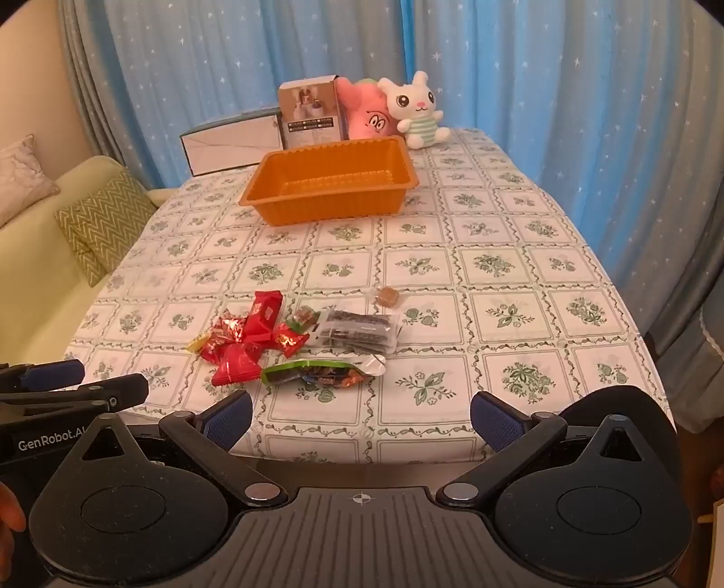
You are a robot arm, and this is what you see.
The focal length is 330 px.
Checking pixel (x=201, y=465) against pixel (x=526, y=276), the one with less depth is pixel (x=201, y=465).
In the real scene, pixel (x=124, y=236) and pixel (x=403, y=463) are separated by 136.8 cm, point to point.
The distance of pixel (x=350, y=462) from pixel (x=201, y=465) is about 23.6 cm.
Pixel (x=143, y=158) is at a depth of 123.4 cm.
